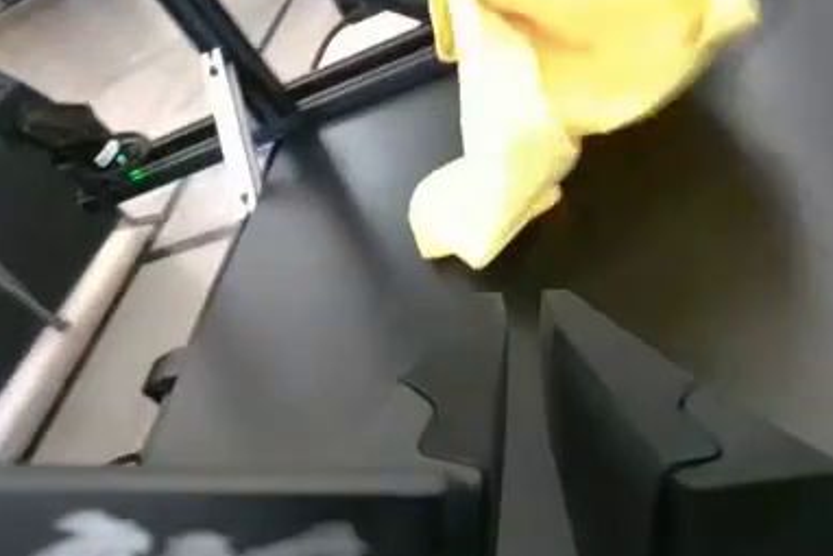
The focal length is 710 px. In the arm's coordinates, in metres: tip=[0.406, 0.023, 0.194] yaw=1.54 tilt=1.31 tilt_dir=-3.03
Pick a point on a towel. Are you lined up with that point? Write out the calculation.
Towel: pixel (581, 3)
Spot straight below the gripper: below the image
Error right in the image ≈ 0.021 m
Error up in the image ≈ 0.229 m
Image right, in the arm's axes = (cos(yaw), sin(yaw)) = (cos(1.54), sin(1.54)) = (0.031, 1.000)
Image up, in the arm's axes = (-sin(yaw), cos(yaw)) = (-1.000, 0.031)
Move = error right · image right + error up · image up = 0.021 · (0.031, 1.000) + 0.229 · (-1.000, 0.031) = (-0.228, 0.028) m
Target = tip + move = (0.406, 0.023) + (-0.228, 0.028) = (0.178, 0.051) m
Distance to move = √((-0.228)² + 0.028²) = 0.230 m
Lined up (within 0.02 m)? 0.230 ≥ 0.02, so no
